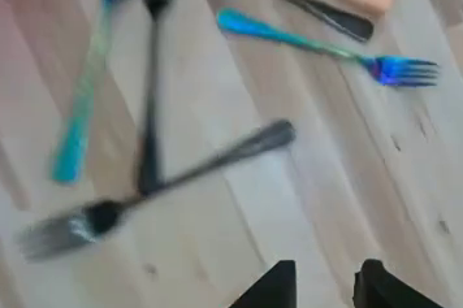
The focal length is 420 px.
Camera stays still; the blue fork @ (398, 70) moves. Right or left to be horizontally centred?
A: right
B: left
Answer: B
The camera is staying still. Which way should the dark fork @ (77, 229) move so it's centred from side to side in the photo?
A: right
B: left
Answer: A
To land on the blue fork @ (398, 70), should the dark fork @ (77, 229) move up or down on screen?
A: up
B: down
Answer: A
